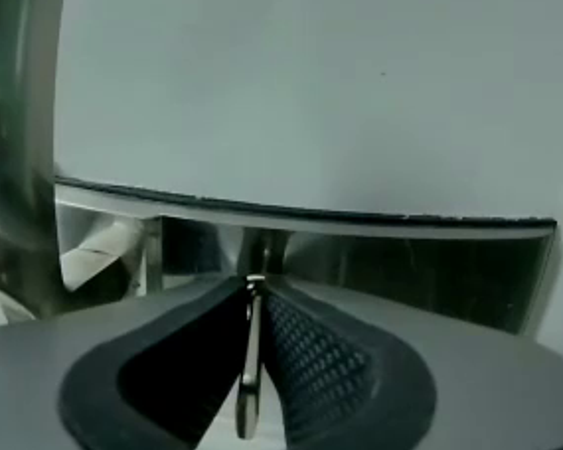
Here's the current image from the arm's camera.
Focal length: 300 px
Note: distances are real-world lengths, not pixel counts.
From point 307,316 to point 131,172 it is 0.092 meters.
As far as I can tell, point 475,50 is 0.096 meters from the camera.
The distance between the lens and point 307,316 is 0.091 meters.
Along the camera's viewing axis, point 22,190 is 0.063 meters out.
The distance of point 204,113 from point 60,133 is about 0.076 meters.
Point 131,172 is at a depth of 0.120 meters.
